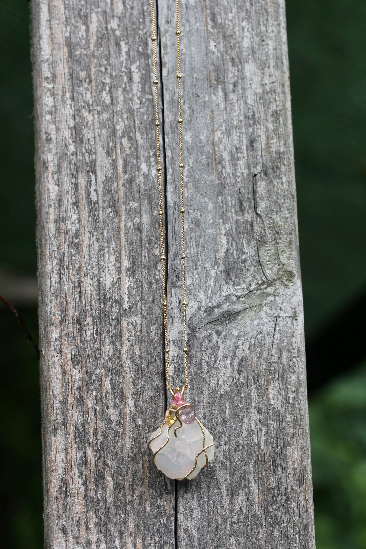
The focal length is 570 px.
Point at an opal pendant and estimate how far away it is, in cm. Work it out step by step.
Location: (181, 442)
Edge pixels: (178, 391), (183, 479)
Apparent span = √((183 - 178)² + (479 - 391)²) = 88 px
True span ≈ 3.1 cm
Distance = focal length × true span / apparent span = 570 × 3.1 / 88 = 20.1 cm
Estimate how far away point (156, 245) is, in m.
0.210
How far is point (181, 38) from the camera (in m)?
0.216
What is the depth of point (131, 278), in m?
0.206
